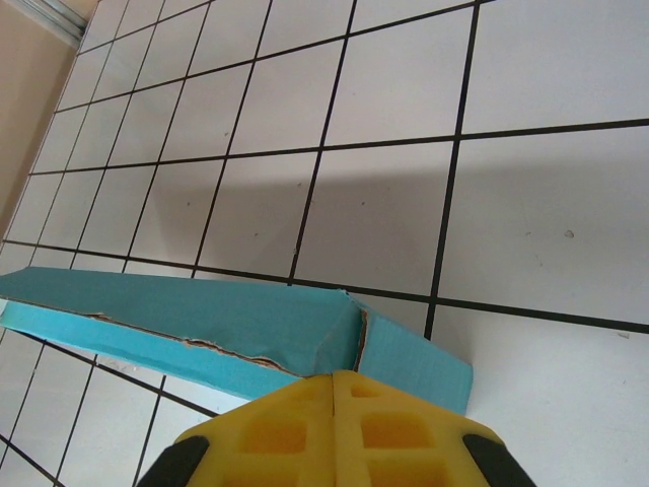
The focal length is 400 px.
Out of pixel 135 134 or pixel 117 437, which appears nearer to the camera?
pixel 117 437

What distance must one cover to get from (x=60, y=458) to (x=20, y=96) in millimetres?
575

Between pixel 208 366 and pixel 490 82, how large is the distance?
228 millimetres

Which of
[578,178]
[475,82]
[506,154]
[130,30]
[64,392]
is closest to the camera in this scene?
[578,178]

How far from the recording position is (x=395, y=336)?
0.118 metres

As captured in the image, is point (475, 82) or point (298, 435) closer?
point (298, 435)

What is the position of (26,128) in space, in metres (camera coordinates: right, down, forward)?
(-0.483, -0.194, 0.644)

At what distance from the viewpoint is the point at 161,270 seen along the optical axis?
0.352 metres

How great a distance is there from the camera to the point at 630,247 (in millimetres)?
182

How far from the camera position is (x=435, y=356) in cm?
15.1

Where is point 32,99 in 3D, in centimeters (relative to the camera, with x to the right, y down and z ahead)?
(-47.7, -24.2, 65.0)

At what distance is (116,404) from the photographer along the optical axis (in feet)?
1.089

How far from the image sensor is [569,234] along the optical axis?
19.6 centimetres

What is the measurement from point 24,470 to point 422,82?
480 mm

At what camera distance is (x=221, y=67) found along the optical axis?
398 millimetres

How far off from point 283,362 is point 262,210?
0.744 feet

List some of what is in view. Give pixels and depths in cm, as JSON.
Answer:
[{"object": "box", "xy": [204, 316], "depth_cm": 12.3}]

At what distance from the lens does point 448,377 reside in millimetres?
167
